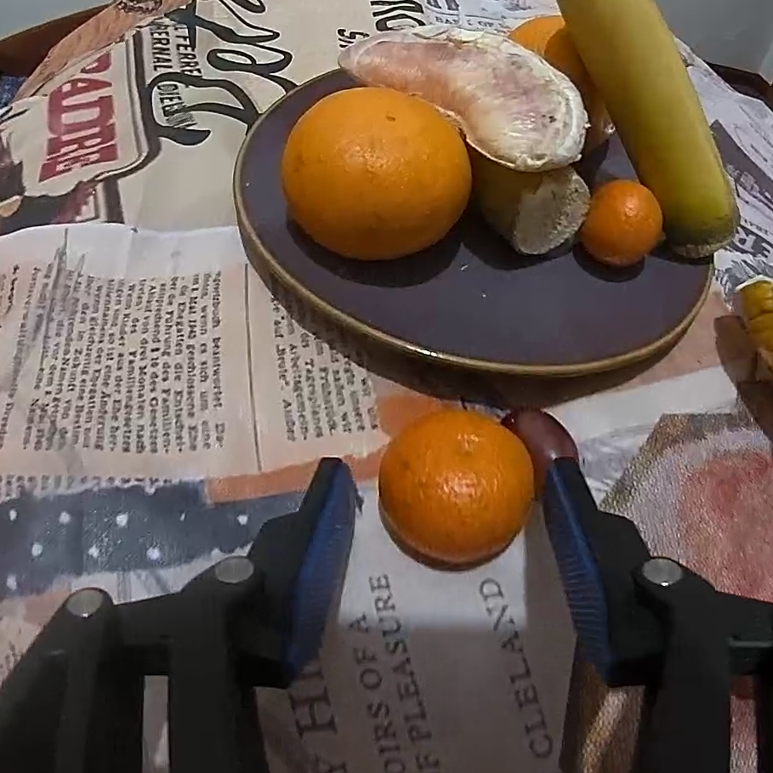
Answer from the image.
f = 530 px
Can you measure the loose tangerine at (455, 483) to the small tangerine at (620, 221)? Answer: approx. 118 mm
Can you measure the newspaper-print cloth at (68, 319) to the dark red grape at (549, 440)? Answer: approx. 153 mm
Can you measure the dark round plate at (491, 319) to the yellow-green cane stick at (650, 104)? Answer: approx. 99 mm
